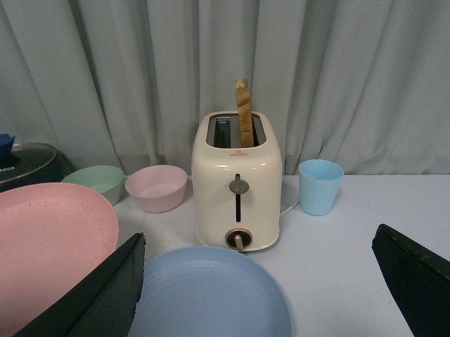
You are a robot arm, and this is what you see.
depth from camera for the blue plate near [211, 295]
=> Roughly 36.6 centimetres
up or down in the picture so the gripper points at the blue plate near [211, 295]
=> Down
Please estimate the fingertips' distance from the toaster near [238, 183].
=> Roughly 24.3 centimetres
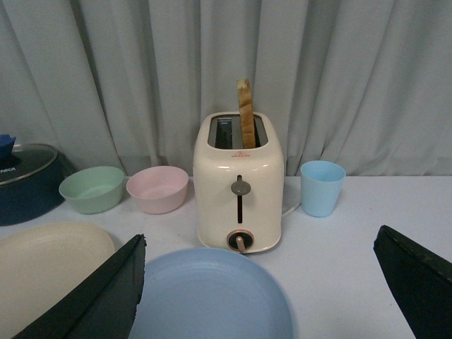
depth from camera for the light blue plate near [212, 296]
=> Roughly 36.6 centimetres
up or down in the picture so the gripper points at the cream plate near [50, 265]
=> Down
